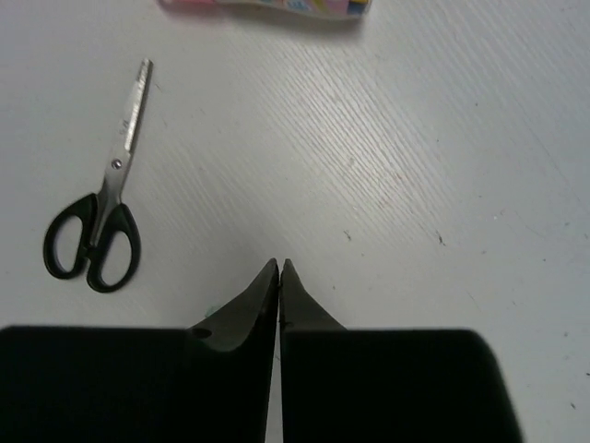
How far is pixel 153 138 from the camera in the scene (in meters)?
0.242

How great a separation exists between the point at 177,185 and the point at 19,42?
14.1 cm

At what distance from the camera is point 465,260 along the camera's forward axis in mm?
243

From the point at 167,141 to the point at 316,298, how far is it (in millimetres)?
146

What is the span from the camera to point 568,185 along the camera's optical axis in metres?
0.236

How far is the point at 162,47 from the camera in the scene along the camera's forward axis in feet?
0.774

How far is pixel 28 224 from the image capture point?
0.249 m

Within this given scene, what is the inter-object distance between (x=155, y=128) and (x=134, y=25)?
6.8cm

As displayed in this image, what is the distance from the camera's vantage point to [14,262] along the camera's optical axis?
252mm

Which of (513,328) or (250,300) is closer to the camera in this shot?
(250,300)

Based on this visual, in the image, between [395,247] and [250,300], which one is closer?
[250,300]

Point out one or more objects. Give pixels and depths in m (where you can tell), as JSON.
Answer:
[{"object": "scissors", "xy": [101, 212], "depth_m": 0.242}, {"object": "tube", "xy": [277, 5]}]

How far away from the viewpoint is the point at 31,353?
0.032 meters

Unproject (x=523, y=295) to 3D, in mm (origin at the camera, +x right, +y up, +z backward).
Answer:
(155, -47, -244)

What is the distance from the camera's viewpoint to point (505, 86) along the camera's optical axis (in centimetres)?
23.2

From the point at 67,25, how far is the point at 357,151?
0.209 meters

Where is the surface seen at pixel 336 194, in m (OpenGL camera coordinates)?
(0.028, 0.022, -0.241)

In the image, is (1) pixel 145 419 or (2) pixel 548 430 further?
(2) pixel 548 430
